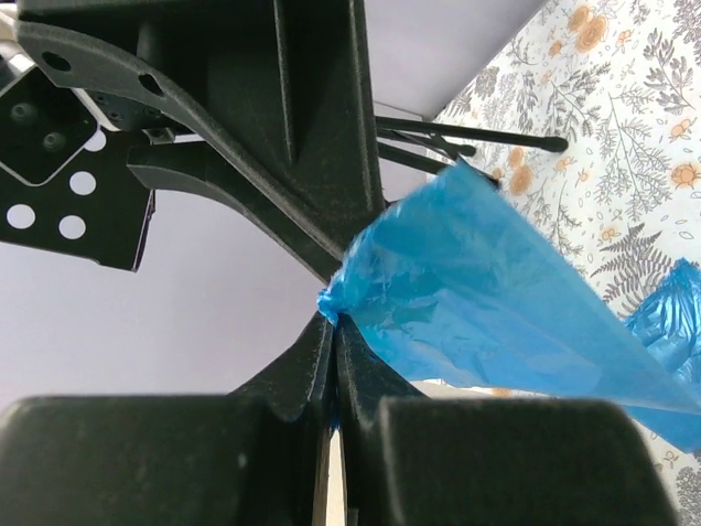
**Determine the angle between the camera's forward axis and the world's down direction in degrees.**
70°.

